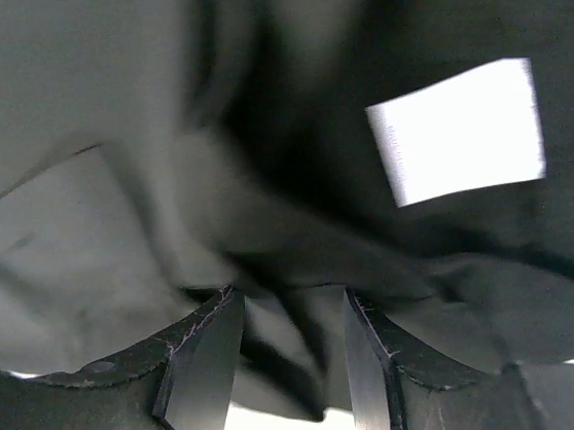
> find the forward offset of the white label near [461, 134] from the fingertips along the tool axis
about 7 millimetres
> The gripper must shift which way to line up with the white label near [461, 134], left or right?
right
